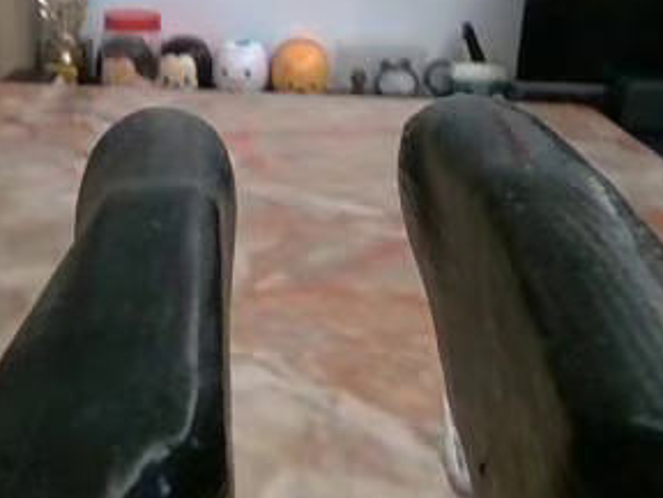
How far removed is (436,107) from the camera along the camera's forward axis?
0.104m

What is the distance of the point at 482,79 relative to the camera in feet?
5.517

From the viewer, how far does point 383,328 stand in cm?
46.7

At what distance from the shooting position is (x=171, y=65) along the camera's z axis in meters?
1.676

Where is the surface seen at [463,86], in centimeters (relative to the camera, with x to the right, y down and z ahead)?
(23.3, -29.2, 168.7)

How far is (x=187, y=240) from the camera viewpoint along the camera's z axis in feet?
0.235

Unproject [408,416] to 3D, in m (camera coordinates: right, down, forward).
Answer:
(0.030, 0.067, 0.395)

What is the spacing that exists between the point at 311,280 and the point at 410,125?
41.2cm

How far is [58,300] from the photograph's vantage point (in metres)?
0.067

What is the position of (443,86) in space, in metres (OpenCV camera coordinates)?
(0.198, -0.294, 1.695)

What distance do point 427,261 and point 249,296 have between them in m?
0.384

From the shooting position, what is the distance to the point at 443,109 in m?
0.101

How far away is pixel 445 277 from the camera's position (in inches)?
3.80

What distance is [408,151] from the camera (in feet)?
0.345
